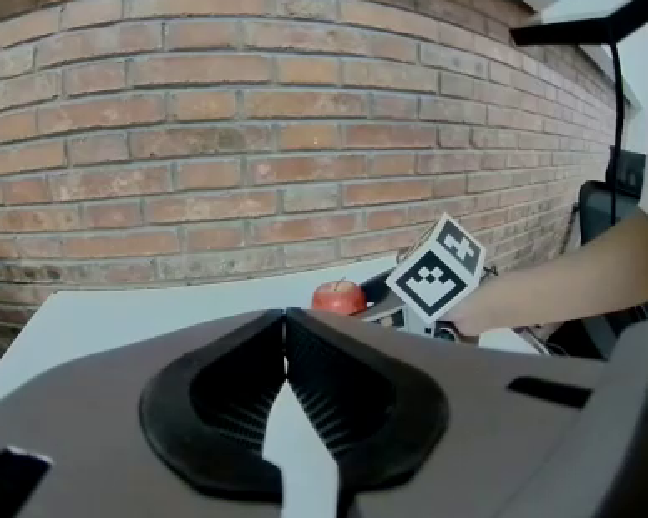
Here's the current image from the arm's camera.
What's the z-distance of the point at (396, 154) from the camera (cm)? 48.7
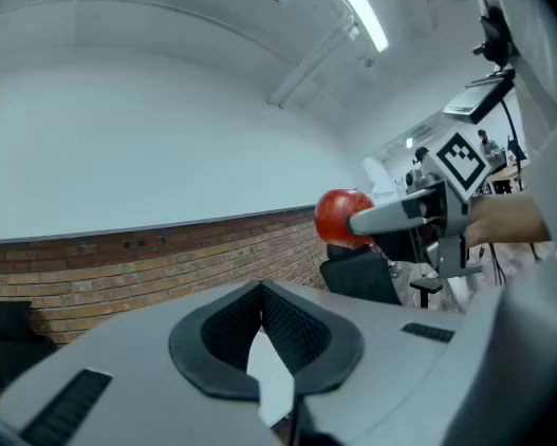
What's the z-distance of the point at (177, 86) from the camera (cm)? 80.8
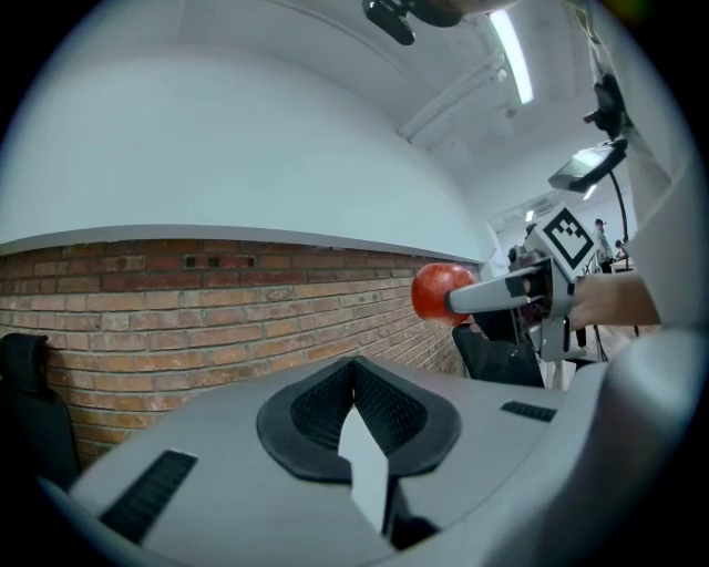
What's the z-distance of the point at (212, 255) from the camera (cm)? 43.2
